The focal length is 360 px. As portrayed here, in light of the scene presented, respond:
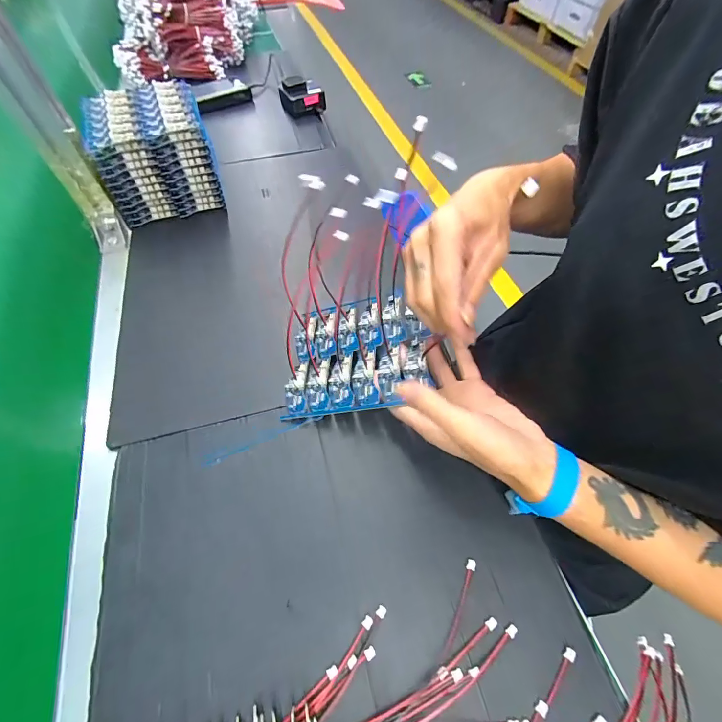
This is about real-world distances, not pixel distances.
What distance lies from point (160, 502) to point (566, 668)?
345mm

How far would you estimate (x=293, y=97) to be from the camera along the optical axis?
690 mm

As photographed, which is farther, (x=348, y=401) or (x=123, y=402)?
(x=123, y=402)

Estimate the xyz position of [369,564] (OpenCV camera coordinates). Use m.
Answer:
(0.007, 0.170, 0.298)

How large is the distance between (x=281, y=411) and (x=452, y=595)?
221 mm

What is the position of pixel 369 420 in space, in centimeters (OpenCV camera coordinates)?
(0.8, 6.1, 36.3)

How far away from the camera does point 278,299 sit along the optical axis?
1.723 ft

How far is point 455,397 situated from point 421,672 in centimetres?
20.6

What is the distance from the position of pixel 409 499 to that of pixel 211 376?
11.84 inches

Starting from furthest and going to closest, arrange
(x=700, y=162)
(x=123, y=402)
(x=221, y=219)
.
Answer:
(x=221, y=219) > (x=123, y=402) > (x=700, y=162)

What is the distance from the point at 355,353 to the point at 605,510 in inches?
9.61

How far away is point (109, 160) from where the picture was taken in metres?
0.45

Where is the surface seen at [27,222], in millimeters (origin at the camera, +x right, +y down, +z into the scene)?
(-922, -382, 986)

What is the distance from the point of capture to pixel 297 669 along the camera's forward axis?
260mm

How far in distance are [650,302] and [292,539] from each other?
317mm

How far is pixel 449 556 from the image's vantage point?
0.30m

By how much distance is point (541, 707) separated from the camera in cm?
24.6

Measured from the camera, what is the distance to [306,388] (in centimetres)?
36.5

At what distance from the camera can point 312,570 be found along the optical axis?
297mm

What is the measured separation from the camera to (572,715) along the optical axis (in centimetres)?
24.7

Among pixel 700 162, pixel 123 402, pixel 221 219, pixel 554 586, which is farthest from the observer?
pixel 221 219

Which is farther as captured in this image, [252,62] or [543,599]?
[252,62]

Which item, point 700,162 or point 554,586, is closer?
point 700,162
